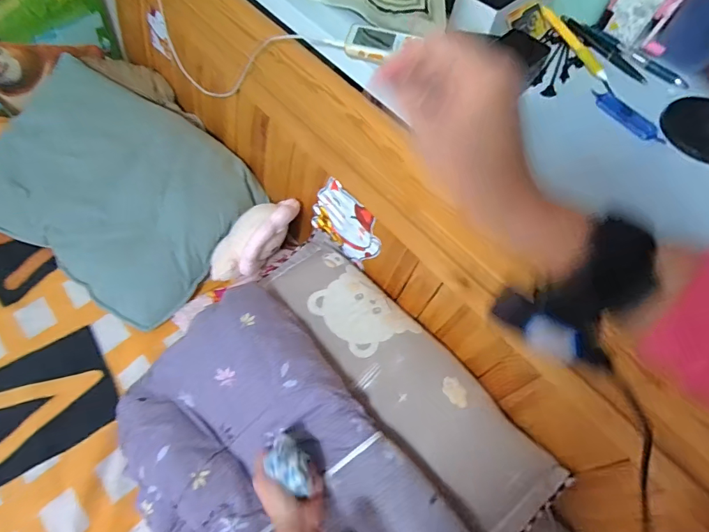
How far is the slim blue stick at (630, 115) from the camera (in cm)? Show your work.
Endpoints: (594, 91), (659, 141)
Real size ~ 9.5 cm
Size in the image = sqrt((659 - 594)**2 + (141 - 91)**2) = 82 px
Focal length ~ 450 px
Depth = focal length * real size / size in the image = 450 * 9.5 / 82 = 52.1 cm
